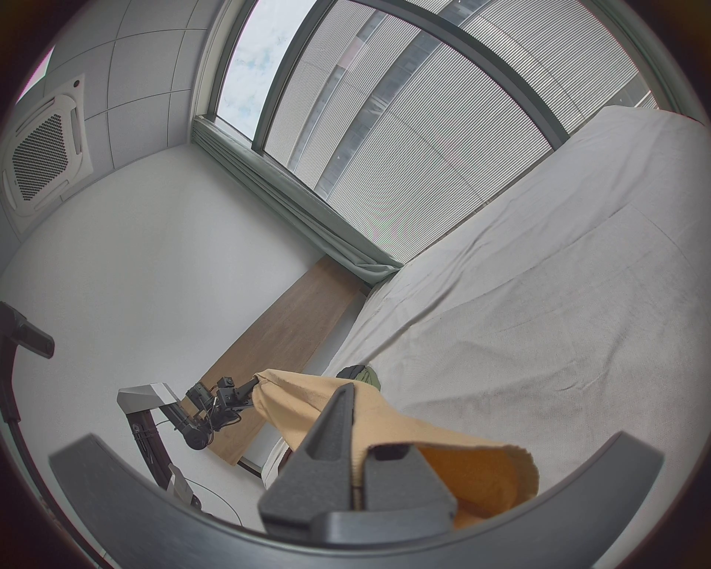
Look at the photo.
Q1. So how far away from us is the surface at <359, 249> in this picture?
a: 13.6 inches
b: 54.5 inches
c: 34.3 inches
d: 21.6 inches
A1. b

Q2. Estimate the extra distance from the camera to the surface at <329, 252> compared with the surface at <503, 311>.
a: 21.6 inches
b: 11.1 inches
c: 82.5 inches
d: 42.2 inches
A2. d

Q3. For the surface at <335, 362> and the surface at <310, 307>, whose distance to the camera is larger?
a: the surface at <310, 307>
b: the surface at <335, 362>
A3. a

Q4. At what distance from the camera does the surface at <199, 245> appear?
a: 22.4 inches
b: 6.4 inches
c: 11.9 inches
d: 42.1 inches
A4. d

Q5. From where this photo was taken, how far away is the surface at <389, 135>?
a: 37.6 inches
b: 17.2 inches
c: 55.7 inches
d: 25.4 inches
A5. a

